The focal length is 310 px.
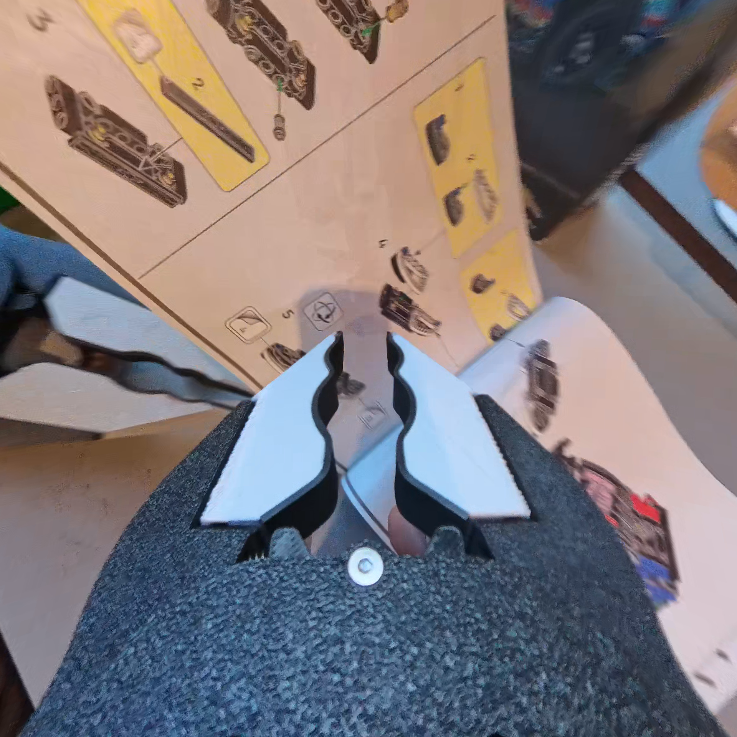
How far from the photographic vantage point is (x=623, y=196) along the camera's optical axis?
250mm

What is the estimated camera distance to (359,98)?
11.7 cm

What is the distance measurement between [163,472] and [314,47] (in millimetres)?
266

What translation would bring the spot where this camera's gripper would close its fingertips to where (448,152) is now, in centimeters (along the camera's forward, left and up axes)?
(-0.8, -3.8, 8.7)

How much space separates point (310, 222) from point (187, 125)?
0.163 feet

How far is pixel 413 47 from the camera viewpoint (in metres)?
0.116

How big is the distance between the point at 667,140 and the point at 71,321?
0.431 metres

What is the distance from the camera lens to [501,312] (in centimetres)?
21.3

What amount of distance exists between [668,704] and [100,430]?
184 mm

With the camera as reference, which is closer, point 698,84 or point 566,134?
point 698,84

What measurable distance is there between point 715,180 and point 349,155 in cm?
22.5

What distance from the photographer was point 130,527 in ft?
0.198

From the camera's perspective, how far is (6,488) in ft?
0.778

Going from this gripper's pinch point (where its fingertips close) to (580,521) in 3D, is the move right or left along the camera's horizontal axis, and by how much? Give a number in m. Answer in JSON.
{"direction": "right", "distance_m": 0.044}

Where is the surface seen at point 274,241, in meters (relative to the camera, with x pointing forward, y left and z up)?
(0.132, 0.040, 0.054)

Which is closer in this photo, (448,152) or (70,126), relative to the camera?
(70,126)

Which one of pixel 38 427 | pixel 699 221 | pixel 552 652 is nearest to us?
pixel 552 652

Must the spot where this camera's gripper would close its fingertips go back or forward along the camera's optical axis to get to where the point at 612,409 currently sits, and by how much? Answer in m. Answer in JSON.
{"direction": "forward", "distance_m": 0.042}

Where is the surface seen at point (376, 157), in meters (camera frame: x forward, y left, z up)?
(0.131, -0.004, 0.090)

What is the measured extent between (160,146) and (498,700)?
152 mm

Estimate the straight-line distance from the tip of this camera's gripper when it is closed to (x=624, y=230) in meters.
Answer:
0.243

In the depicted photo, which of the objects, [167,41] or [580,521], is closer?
[580,521]

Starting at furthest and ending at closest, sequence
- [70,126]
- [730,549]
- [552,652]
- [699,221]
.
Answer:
[699,221]
[730,549]
[70,126]
[552,652]

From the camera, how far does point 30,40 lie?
0.078 m

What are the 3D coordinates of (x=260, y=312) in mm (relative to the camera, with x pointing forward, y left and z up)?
(144, 50, 26)

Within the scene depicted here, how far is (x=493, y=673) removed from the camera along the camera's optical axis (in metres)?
0.041

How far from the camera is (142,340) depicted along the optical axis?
0.148 m
